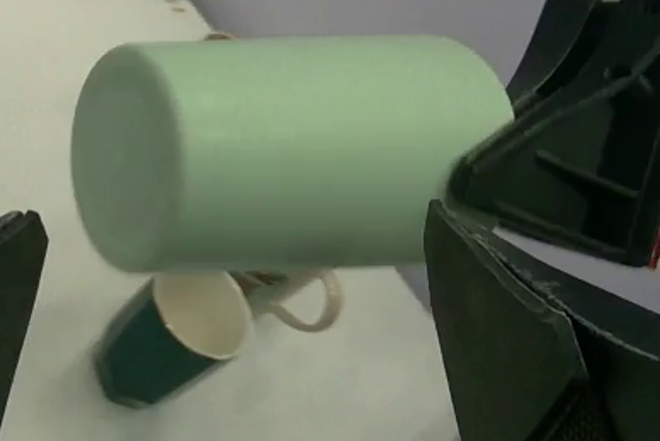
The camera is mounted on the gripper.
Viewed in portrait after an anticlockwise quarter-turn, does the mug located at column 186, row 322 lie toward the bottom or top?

bottom

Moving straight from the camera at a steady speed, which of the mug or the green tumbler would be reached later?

the mug

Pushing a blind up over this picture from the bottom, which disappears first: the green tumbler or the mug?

the mug

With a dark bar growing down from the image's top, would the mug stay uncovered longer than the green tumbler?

yes

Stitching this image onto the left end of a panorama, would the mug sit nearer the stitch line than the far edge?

no

